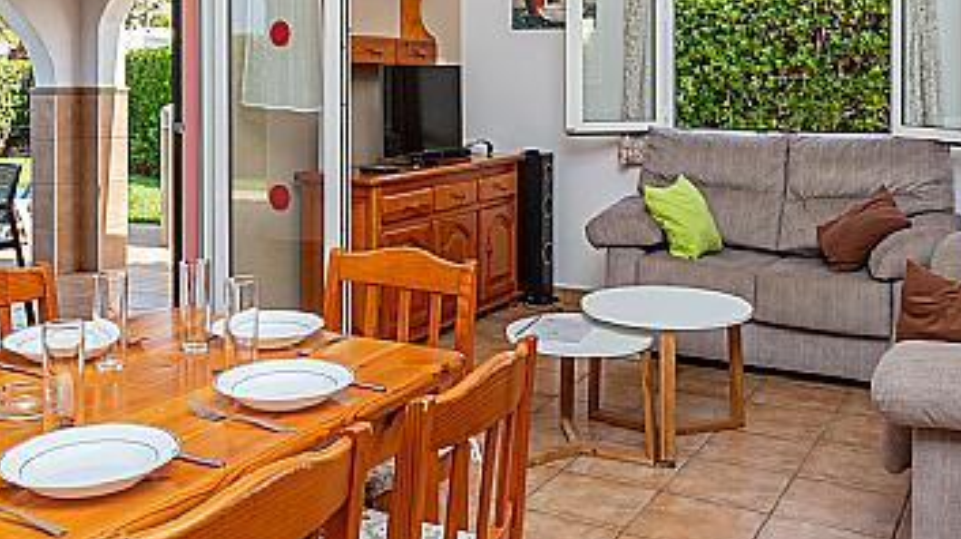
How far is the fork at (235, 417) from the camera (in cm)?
186.8
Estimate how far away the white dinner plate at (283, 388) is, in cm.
199.9
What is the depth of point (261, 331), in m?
2.38
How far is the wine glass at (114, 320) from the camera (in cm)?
217.4
